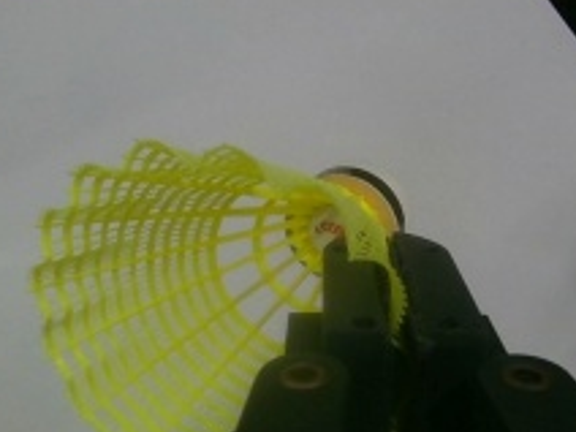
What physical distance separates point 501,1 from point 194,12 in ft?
0.918

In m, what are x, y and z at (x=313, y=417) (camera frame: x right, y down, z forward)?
(0.003, 0.022, 0.065)

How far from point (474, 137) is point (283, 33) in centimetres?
16.1

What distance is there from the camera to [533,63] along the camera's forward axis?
0.499 meters

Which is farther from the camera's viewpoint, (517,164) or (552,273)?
(517,164)

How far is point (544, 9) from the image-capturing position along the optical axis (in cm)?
53.1

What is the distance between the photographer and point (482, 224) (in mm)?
416

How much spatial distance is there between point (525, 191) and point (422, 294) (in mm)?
389

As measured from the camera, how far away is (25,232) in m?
0.311

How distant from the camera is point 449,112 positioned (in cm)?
44.5

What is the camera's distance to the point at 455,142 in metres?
0.436

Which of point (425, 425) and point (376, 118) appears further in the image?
point (376, 118)

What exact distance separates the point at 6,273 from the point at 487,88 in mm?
369

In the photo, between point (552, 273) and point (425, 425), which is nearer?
point (425, 425)

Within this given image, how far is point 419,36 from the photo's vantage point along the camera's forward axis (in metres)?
0.464

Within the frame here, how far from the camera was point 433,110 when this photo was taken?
0.440m

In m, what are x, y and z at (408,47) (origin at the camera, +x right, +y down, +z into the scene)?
(0.094, -0.130, 0.456)

